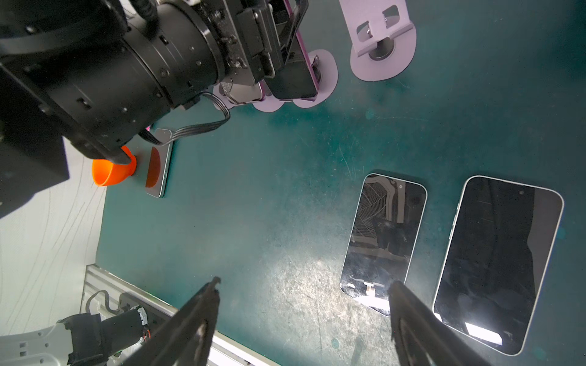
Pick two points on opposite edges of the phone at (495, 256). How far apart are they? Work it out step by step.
Actual size ≈ 14.8 cm
Edges: (473, 338), (517, 182)
Size in the image = √((517 − 473)² + (338 − 182)²) = 162 px
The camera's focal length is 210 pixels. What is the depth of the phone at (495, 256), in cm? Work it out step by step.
Distance from the camera = focal length × actual size ÷ size in the image = 210 × 14.8 ÷ 162 = 19.2 cm
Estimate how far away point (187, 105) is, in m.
0.170
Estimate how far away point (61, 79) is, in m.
0.109
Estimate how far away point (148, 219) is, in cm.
49.1
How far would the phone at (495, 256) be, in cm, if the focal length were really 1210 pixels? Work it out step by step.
Distance from the camera = focal length × actual size ÷ size in the image = 1210 × 14.8 ÷ 162 = 110.5 cm
